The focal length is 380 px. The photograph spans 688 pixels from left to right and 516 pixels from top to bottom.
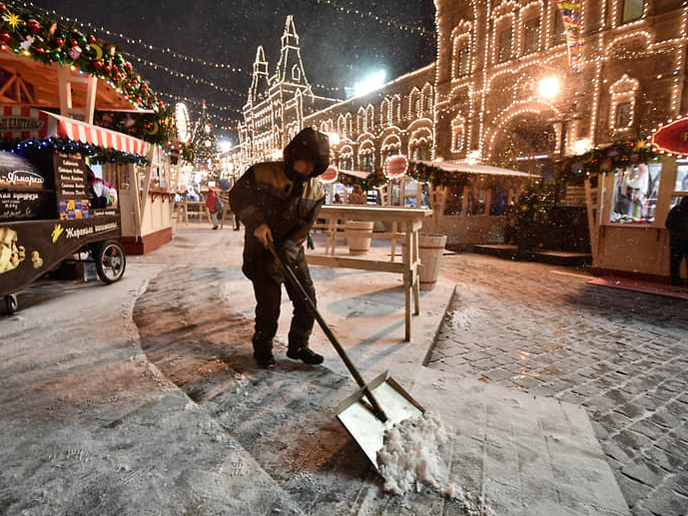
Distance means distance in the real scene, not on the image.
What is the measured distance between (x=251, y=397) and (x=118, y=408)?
0.86m

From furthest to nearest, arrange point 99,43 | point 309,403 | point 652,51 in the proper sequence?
point 652,51
point 99,43
point 309,403

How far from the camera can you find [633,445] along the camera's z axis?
2478 millimetres

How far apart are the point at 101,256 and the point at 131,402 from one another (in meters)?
4.28

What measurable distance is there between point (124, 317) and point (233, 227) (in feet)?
47.8

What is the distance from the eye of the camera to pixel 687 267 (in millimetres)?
7674

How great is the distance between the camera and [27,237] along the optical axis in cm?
431

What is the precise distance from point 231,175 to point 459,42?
52853 mm

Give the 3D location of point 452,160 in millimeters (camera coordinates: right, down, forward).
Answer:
(6857, -6194, 24240)

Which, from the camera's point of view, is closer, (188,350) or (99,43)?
(188,350)

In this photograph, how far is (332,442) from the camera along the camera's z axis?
7.22ft

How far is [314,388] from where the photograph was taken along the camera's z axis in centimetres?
284

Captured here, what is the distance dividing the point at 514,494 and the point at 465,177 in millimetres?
12921

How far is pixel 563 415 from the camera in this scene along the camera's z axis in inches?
106

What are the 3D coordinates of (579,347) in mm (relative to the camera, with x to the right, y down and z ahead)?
(2584, 993, 4242)

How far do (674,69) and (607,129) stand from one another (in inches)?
109

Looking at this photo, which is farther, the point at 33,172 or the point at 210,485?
the point at 33,172

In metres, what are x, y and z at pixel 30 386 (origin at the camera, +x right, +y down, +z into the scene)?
(-2.29, 0.94, 2.64)

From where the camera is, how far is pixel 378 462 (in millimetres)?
1956

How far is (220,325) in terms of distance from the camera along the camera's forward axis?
4.21m

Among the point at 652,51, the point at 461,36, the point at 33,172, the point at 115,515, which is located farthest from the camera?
the point at 461,36

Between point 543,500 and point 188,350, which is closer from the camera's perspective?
point 543,500

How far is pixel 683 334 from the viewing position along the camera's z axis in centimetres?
483
